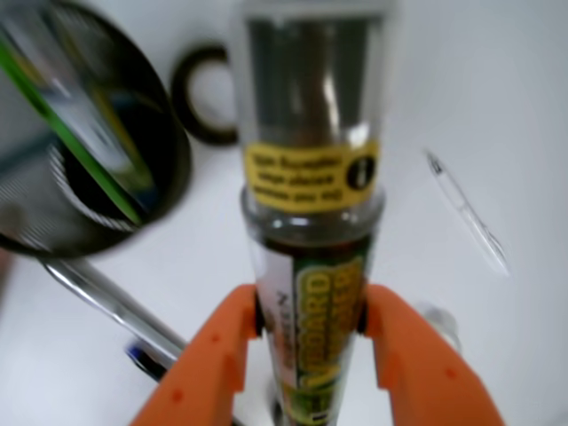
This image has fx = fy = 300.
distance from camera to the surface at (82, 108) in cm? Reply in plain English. About 12.4 centimeters from the camera.
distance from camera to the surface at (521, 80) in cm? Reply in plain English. About 28.4 centimeters from the camera.
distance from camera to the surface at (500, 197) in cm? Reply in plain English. About 29.3 centimeters from the camera.
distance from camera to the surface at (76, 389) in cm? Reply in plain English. About 21.9 centimeters from the camera.
